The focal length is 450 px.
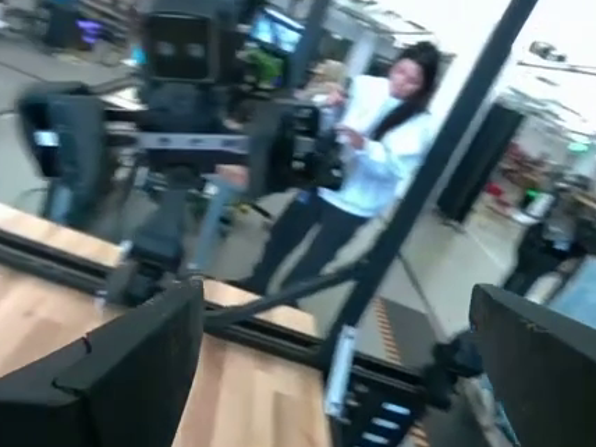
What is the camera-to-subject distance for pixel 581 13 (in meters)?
4.073

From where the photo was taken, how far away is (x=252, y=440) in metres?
0.640

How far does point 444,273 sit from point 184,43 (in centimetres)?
436.9

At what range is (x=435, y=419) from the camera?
232.3 cm

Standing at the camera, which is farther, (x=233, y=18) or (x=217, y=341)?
(x=217, y=341)

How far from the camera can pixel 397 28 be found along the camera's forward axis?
4545mm

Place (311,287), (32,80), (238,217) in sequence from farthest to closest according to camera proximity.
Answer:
(32,80)
(238,217)
(311,287)

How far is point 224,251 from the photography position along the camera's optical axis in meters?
2.947

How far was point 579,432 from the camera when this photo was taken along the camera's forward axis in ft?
0.232

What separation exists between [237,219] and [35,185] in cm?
137.9

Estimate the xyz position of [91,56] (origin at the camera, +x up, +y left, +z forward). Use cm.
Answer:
(195.1, 241.6, 524.7)

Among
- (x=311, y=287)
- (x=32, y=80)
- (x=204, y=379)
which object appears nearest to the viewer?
(x=204, y=379)

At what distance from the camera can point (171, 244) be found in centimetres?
74.0

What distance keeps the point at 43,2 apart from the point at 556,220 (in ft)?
18.682

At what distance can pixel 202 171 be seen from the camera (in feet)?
1.038

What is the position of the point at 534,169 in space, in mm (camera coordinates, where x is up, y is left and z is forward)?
(563, -2450, 4678)

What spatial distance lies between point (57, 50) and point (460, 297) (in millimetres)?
5021

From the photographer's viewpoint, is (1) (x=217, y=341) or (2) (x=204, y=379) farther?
(1) (x=217, y=341)

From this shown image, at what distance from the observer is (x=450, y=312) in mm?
3594

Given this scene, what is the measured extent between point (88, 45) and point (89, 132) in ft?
18.931

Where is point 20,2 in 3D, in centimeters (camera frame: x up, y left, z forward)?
(241.8, 303.5, 488.9)

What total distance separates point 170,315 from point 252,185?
7.14 inches

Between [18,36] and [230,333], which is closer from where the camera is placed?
[230,333]
